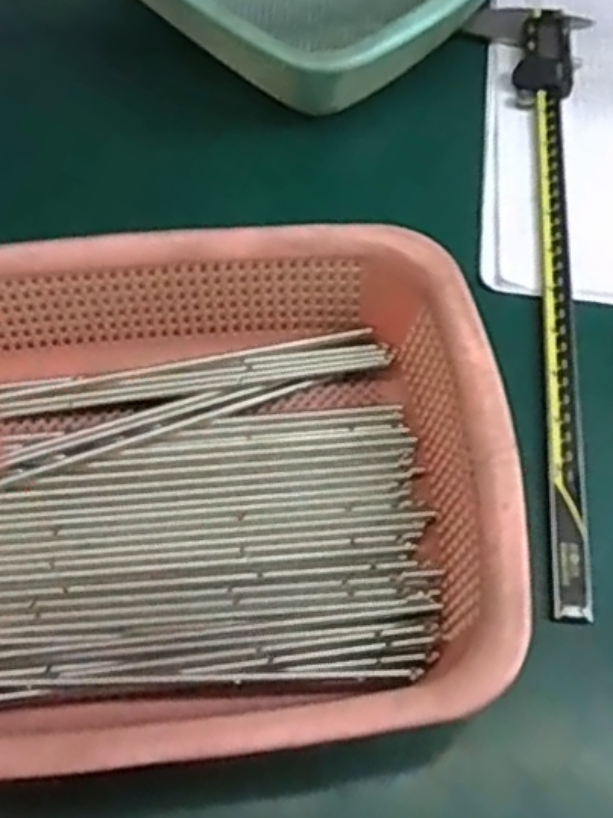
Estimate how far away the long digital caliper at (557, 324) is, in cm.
51.5
